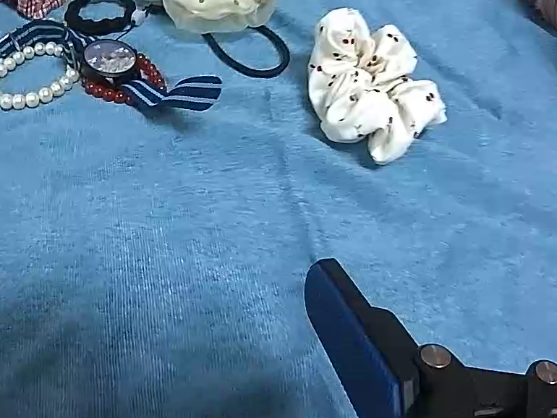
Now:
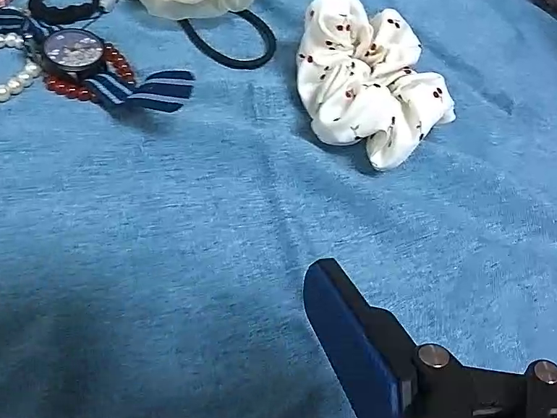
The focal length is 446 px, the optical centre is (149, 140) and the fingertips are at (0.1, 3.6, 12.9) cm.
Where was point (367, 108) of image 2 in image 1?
[368, 109]
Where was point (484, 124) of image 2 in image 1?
[474, 126]
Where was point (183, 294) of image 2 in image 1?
[211, 265]
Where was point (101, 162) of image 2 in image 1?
[137, 155]
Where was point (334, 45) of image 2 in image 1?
[340, 57]
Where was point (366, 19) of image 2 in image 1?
[368, 34]
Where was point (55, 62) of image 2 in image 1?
[94, 68]
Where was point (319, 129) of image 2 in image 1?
[327, 129]
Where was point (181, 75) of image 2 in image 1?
[209, 79]
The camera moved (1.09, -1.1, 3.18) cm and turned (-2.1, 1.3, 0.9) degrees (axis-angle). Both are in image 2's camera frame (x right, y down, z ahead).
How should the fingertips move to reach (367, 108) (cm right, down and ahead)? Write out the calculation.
In image 1: (368, 109)
Lens distortion: noticeable, but triangulation still works here
Without the rotation = (368, 109) rotated by (2.1, -1.3, -0.9) degrees = (356, 90)
Shift in y = 90 - 108 = -18 px
Pixels from centre = 90 - 140 = -50 px
Depth = (focal length * move down - pixels from centre * move ahead) / shift = (446 * (-1.1) - (-50) * 3.18) / (-18) = (-490.6 - (-159)) / (-18) = -331.6 / (-18) = 18.4 cm
Right of the camera ≈ 9.9 cm
Down from the camera ≈ -1.4 cm
From the fingertips = (right, down, depth) - fingertips = (9.9, -1.4, 18.4) - (0.1, 3.6, 12.9) = (9.8, -5.0, 5.5) cm
Between the fingers? no
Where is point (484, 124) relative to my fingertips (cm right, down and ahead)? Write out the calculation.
In image 1: (474, 126)
Lens distortion: noticeable, but triangulation still works here
Without the rotation = (474, 126) rotated by (2.1, -1.3, -0.9) degrees = (459, 105)
Shift in x = 459 - 484 = -25 px
Pixels from centre = 459 - 149 = 310 px
Depth = (focal length * move right - pixels from centre * move ahead) / shift = (446 * 1.09 - 310 * 3.18) / (-25) = (486.14 - 985.8) / (-25) = -499.66 / (-25) = 20.0 cm
Right of the camera ≈ 19.0 cm
Down from the camera ≈ -0.9 cm
From the fingertips = (right, down, depth) - fingertips = (19.0, -0.9, 20.0) - (0.1, 3.6, 12.9) = (18.9, -4.5, 7.1) cm
Between the fingers? no
